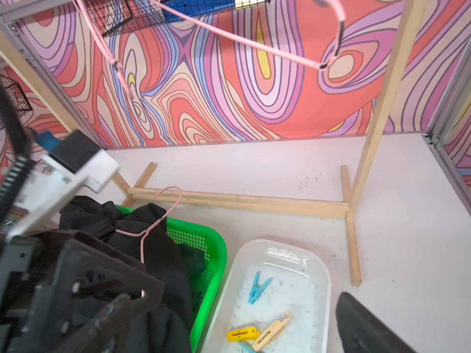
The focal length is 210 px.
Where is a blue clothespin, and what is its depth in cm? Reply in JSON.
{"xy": [257, 291], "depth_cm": 40.1}
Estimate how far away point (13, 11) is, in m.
0.584
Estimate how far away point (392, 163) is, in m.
0.546
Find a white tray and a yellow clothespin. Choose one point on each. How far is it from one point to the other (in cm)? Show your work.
White tray: at (299, 290), depth ≈ 39.5 cm
Yellow clothespin: at (244, 334), depth ≈ 35.3 cm
Difference across the image ≈ 11.6 cm
Depth difference = 39.5 - 35.3 = 4.2 cm
Straight-line distance = √(difference across the image² + depth difference²) = √(11.6² + 4.2²) = 12.3 cm
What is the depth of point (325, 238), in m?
0.452
